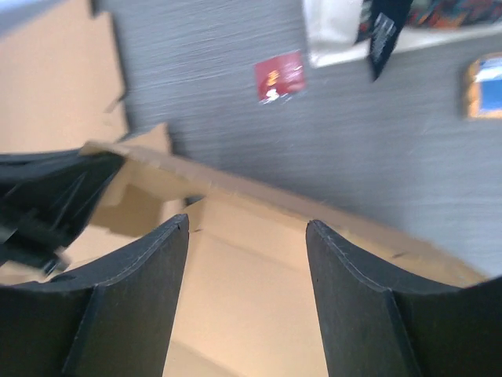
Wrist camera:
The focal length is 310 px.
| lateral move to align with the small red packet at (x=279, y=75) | right 1.6 in |
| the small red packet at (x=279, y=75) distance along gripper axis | 13.1 in |
